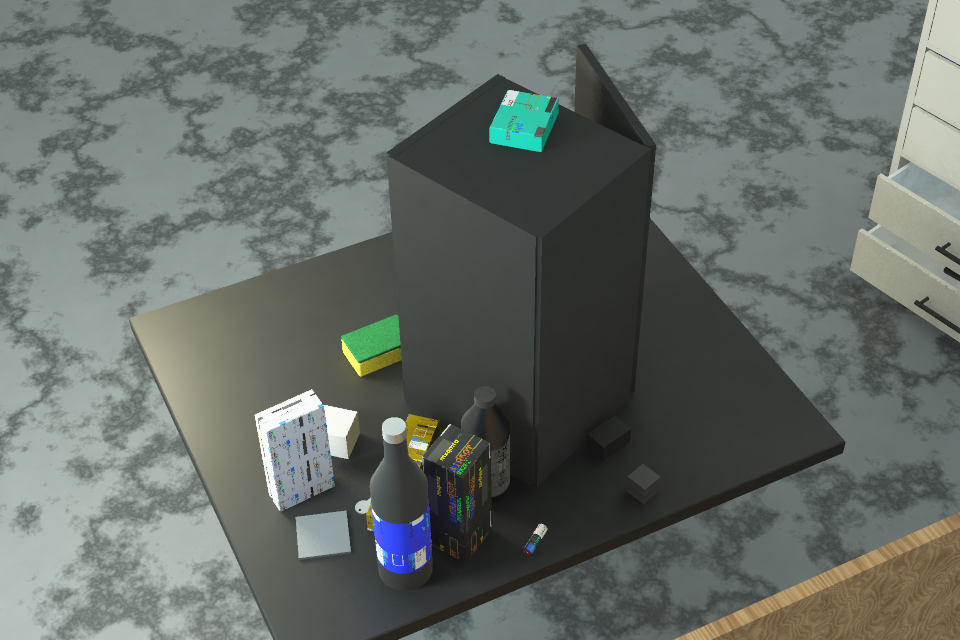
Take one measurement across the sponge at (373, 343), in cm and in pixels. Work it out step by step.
Real size ≈ 7.1 cm
Opposite edges: (367, 326), (383, 366)
Apparent size = √((383 - 367)² + (366 - 326)²) = 43 px
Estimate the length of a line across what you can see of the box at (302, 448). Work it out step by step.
Real size ≈ 9.6 cm
Opposite edges: (262, 456), (328, 444)
Apparent size = √((328 - 262)² + (456 - 444)²) = 67 px
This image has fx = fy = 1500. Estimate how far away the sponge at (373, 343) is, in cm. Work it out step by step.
Distance from the camera = focal length · real size / apparent size = 1500 · 7.1 / 43 = 247.7 cm
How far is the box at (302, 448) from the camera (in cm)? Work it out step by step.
Distance from the camera = focal length · real size / apparent size = 1500 · 9.6 / 67 = 214.9 cm
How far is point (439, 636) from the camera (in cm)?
278.6
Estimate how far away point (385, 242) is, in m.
2.571
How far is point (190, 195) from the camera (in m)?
3.699
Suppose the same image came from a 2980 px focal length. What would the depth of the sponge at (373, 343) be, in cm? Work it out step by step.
Distance from the camera = focal length · real size / apparent size = 2980 · 7.1 / 43 = 492.0 cm
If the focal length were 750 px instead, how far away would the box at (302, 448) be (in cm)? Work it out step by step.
Distance from the camera = focal length · real size / apparent size = 750 · 9.6 / 67 = 107.5 cm
